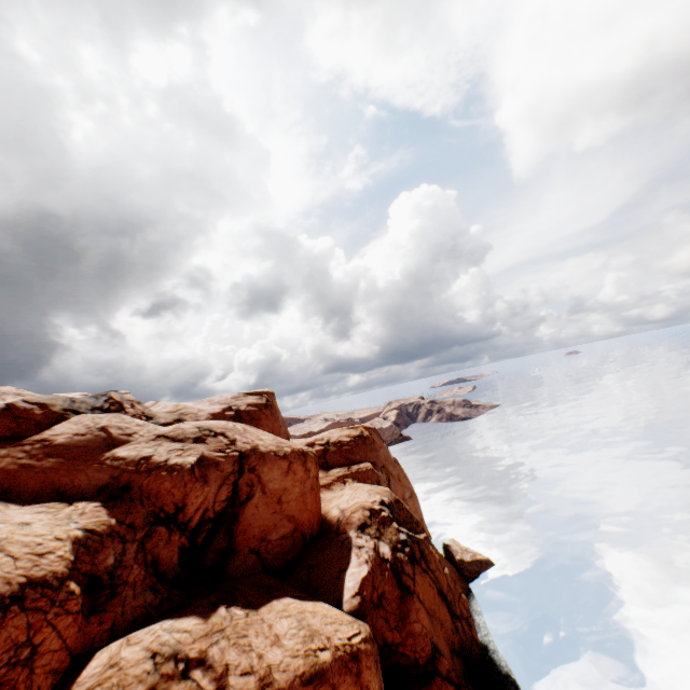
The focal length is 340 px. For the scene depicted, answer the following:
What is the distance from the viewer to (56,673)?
14328 mm

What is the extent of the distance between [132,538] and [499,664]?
106ft

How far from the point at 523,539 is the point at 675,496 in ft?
76.9

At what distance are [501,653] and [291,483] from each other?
81.0ft

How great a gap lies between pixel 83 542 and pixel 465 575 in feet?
134

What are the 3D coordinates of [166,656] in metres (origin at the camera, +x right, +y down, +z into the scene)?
(-7.87, 13.73, 15.23)

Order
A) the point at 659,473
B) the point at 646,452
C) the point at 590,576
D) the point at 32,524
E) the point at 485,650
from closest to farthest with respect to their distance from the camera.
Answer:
the point at 32,524, the point at 485,650, the point at 590,576, the point at 659,473, the point at 646,452

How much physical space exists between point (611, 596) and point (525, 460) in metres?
45.5

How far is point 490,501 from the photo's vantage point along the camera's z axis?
203 ft

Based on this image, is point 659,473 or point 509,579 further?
point 659,473

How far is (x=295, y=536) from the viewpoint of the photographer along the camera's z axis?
94.7ft

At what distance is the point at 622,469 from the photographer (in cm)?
6225

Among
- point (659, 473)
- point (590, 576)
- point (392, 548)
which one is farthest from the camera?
point (659, 473)

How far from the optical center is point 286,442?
33.0 m

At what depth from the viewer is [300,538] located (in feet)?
95.6

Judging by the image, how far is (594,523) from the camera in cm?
4784

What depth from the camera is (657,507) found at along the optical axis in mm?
48125

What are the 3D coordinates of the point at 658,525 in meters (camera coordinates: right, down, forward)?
(40.06, 23.10, 44.12)

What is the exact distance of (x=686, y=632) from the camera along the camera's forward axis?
95.8ft

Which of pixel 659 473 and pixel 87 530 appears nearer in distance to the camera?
pixel 87 530

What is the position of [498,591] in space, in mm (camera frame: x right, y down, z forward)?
(17451, 27982, 39188)

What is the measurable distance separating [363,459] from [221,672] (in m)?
35.4

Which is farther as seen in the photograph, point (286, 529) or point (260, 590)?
point (286, 529)
